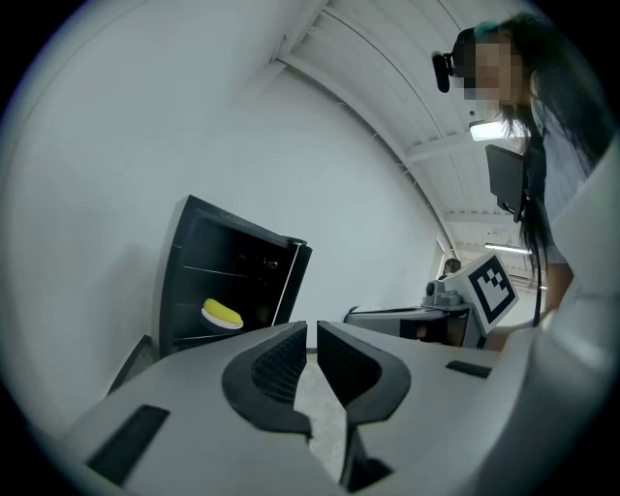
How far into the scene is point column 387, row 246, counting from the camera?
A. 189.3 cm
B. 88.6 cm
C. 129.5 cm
A
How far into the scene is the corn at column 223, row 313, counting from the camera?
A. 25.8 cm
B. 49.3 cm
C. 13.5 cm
B
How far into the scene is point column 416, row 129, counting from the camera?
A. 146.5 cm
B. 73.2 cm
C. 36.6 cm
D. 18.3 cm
A
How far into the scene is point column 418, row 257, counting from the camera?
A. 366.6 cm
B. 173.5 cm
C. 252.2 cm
C
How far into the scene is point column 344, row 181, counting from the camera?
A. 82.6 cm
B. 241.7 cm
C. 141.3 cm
C
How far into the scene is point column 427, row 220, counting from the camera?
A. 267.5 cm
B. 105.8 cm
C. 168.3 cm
A
